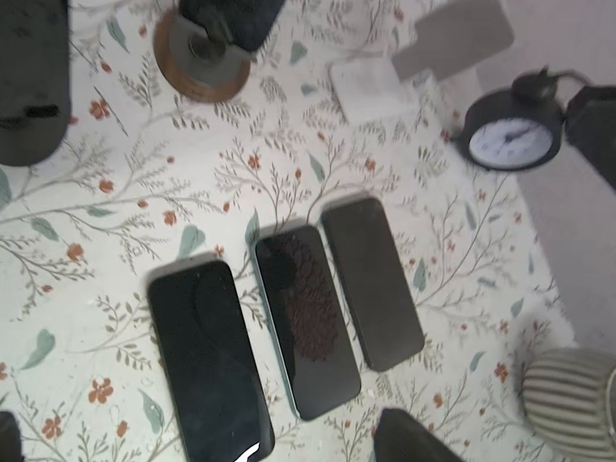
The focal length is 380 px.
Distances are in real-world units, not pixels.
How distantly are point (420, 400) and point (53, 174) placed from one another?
383 mm

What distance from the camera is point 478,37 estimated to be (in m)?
0.39

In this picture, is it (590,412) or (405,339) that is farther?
(590,412)

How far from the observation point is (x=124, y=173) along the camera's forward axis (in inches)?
10.97

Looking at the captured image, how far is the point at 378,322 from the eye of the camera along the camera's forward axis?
1.286ft

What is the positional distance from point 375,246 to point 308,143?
0.11 m

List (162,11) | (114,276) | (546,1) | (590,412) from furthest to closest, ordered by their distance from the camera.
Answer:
(546,1)
(590,412)
(162,11)
(114,276)

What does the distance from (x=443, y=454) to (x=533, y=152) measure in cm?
47.4

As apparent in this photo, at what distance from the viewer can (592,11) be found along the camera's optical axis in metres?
0.53

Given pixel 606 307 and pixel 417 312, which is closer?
pixel 417 312

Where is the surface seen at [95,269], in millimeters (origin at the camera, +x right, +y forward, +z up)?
(-157, 255, -28)

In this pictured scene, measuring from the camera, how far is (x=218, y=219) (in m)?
0.32

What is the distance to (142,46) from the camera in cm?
30.5

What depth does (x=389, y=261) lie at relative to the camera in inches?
16.19

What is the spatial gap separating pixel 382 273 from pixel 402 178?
11.2cm

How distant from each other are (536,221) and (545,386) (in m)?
0.23

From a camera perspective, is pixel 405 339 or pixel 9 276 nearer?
pixel 9 276

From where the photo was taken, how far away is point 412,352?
0.41 metres

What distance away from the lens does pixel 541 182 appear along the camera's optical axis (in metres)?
0.61

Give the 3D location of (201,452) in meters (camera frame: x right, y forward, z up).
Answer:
(-0.080, 0.276, -0.152)

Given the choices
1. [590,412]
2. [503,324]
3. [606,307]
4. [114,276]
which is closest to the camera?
[114,276]

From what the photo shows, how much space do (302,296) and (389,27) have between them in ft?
1.11

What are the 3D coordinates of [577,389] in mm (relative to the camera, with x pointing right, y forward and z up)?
(240, 448, -137)
